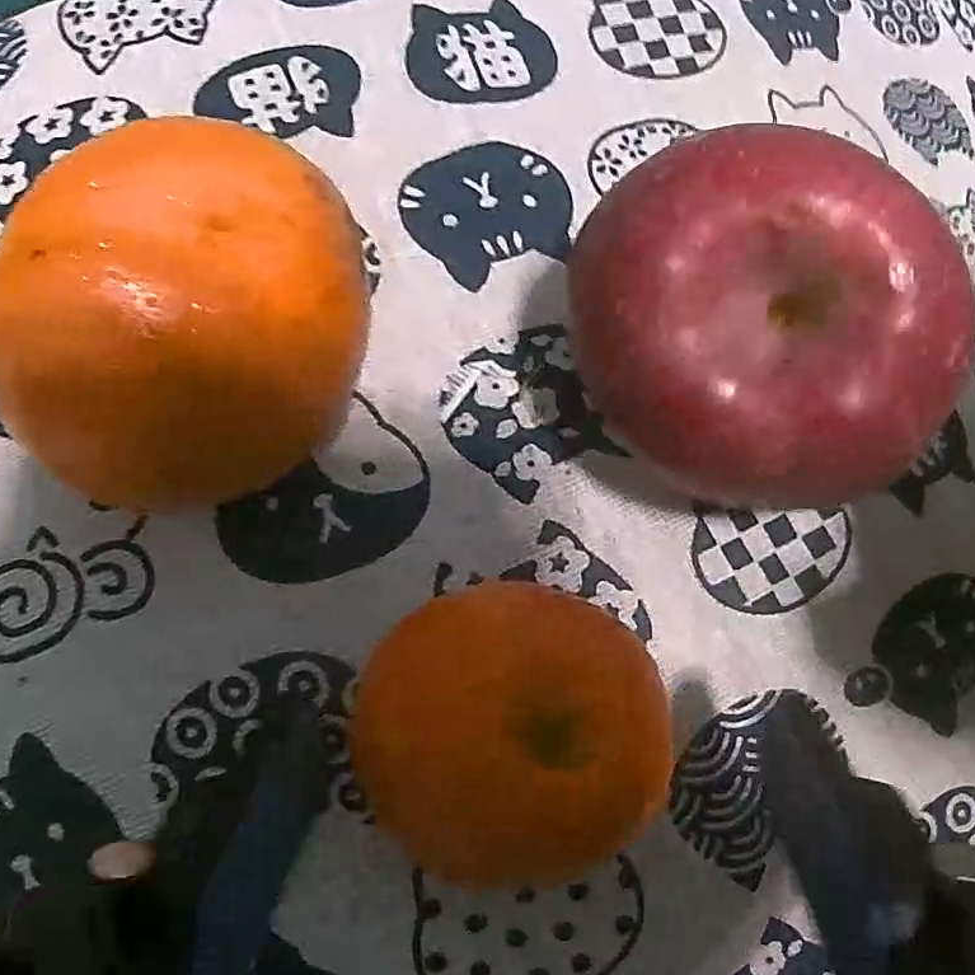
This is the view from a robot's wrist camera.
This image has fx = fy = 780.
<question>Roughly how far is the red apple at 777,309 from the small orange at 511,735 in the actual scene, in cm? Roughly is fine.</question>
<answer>The straight-line distance between the red apple at 777,309 and the small orange at 511,735 is 7 cm.</answer>
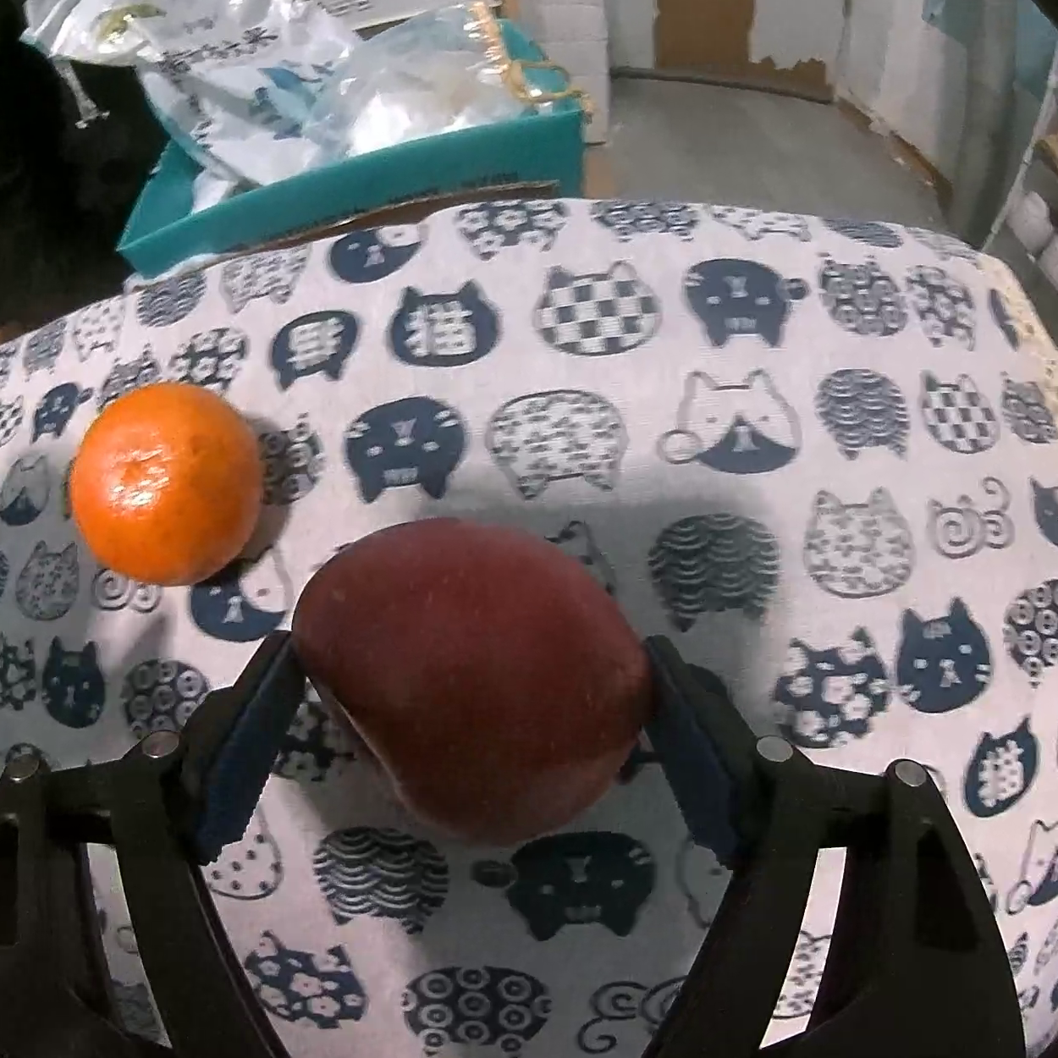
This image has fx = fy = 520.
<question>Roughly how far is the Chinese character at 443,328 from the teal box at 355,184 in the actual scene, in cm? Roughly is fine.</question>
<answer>The straight-line distance between the Chinese character at 443,328 and the teal box at 355,184 is 20 cm.</answer>
